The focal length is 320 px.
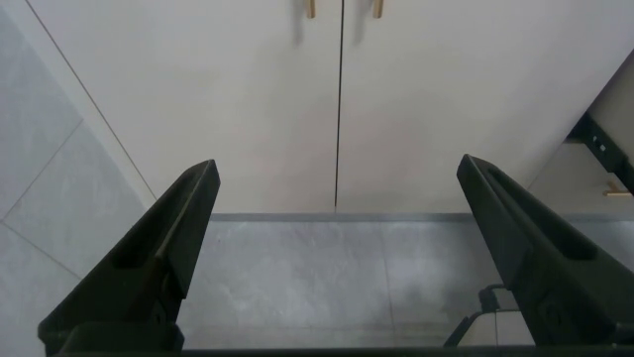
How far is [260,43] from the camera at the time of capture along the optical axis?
0.447 metres

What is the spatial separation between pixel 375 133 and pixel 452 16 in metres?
0.217

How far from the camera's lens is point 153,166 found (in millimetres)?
654

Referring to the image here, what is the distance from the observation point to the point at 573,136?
1.955ft

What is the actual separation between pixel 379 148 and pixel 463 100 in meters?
0.162

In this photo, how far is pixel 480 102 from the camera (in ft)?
1.712

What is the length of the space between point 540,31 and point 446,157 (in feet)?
0.835

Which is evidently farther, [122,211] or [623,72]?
[122,211]

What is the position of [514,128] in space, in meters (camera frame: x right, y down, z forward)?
(0.351, -0.092, 0.563)

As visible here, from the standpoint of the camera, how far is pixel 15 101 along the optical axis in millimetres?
437

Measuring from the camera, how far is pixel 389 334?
72.6 centimetres

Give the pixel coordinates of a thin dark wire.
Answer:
(495, 287)

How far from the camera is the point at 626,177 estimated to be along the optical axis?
1.674 feet

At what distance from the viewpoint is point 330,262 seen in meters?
0.842

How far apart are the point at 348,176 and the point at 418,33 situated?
1.023 feet

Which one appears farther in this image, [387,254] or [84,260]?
[387,254]

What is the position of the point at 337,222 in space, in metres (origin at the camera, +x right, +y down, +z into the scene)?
(0.058, 0.121, 0.916)

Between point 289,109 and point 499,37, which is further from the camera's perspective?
point 289,109
